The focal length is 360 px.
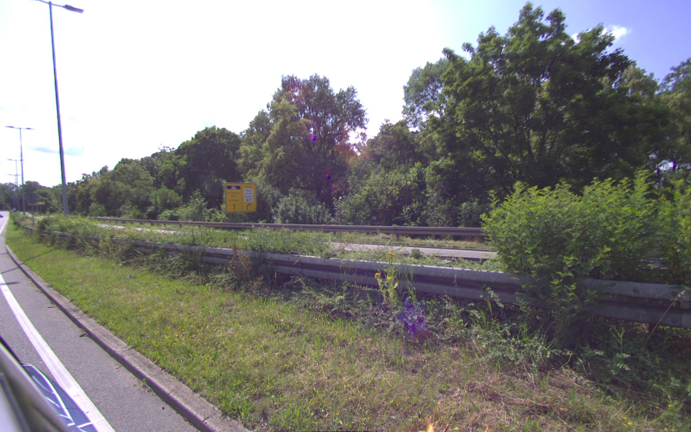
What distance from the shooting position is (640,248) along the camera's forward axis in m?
2.71

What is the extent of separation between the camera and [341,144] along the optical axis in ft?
165

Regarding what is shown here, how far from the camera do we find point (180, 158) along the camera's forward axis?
77814 millimetres

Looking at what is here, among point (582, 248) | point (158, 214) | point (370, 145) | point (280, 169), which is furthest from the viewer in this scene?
point (370, 145)

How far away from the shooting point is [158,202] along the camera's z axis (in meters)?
51.5

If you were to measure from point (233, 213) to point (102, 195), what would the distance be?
54915mm

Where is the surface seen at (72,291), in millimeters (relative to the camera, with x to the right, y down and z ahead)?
(-5012, 1389, 6724)

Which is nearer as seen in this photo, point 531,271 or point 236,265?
point 236,265

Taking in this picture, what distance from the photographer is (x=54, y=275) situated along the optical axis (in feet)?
27.7

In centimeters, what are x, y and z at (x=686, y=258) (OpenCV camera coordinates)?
(256, 32, 266)

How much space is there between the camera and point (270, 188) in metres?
30.6

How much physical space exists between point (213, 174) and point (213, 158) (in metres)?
7.30

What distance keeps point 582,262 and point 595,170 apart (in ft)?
49.1

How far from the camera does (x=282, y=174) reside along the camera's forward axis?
34446 millimetres

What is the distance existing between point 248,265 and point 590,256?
452 centimetres

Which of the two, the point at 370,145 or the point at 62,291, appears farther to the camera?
the point at 370,145

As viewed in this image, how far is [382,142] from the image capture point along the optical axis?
149 ft

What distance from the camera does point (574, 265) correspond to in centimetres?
291

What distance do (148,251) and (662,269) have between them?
9.15 m

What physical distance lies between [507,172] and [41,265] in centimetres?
1713

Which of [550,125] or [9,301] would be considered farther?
[550,125]

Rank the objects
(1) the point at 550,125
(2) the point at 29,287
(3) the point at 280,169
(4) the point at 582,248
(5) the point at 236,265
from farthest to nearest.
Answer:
(3) the point at 280,169 > (1) the point at 550,125 > (2) the point at 29,287 > (5) the point at 236,265 > (4) the point at 582,248

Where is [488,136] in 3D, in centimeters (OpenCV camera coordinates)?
(745, -379, 1798)
